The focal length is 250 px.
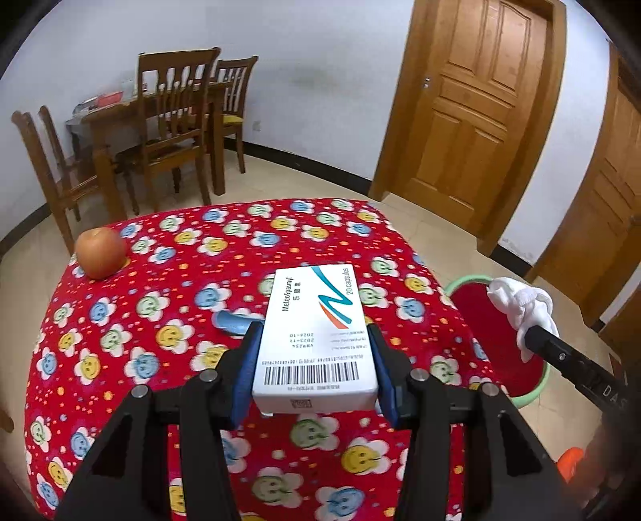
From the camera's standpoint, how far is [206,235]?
0.32 meters

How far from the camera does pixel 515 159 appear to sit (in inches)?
44.55

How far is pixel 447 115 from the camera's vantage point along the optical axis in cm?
127.2

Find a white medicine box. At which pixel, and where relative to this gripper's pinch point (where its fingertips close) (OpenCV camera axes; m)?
[316, 340], offset (0.000, -0.002, -0.027)

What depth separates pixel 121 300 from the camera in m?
0.22

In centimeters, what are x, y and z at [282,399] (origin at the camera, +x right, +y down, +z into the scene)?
(-1.4, 5.2, 8.5)

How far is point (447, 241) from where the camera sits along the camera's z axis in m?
1.47

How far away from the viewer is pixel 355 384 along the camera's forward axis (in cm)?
8.5

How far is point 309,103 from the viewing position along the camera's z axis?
1524mm

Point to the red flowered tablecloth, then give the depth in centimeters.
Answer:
[168, 281], 25.2 centimeters

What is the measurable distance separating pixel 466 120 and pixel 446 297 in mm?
1596

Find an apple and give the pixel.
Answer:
(101, 252)

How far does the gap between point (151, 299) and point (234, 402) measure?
0.749 ft

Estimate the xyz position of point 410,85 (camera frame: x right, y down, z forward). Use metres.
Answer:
(0.564, -1.097, 1.129)

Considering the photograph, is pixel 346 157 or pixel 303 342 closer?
pixel 303 342

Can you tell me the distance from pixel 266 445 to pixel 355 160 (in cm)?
174.9

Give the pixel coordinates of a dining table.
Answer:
[117, 115]

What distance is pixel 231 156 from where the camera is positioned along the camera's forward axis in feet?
6.56

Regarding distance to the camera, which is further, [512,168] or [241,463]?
[512,168]

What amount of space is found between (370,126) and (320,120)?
387 millimetres

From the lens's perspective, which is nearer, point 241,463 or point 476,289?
point 241,463
